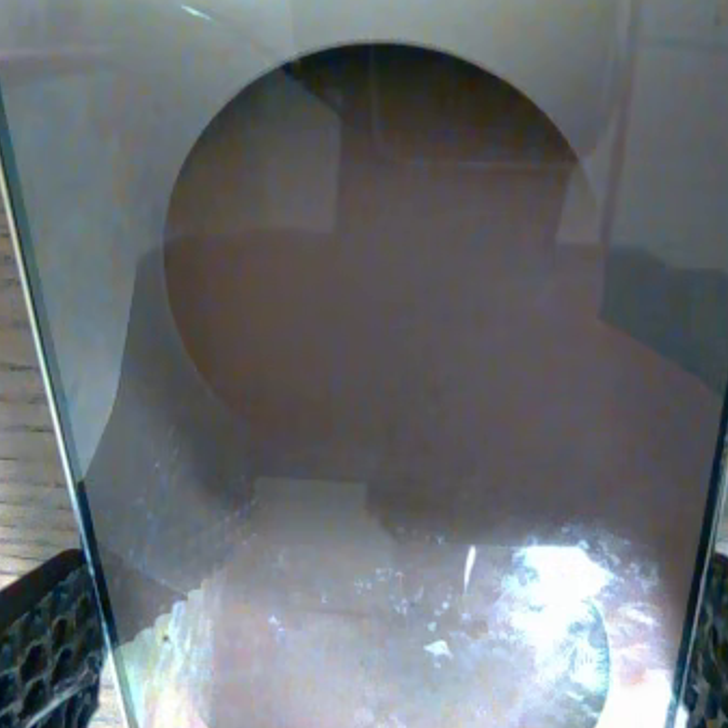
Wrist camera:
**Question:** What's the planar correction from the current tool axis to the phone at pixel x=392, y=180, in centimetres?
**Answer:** Move 0.1 centimetres right and 5.5 centimetres up.

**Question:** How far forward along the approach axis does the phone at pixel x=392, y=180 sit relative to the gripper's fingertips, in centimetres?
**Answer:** Something like 0.7 centimetres.

